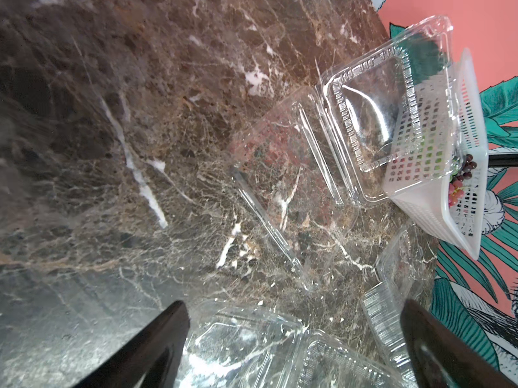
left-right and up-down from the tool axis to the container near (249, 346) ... left by 41 millimeters, down by 132 millimeters
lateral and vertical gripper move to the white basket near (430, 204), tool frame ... right by 196 millimeters, down by 70 millimeters
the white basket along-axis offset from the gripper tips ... 202 millimeters
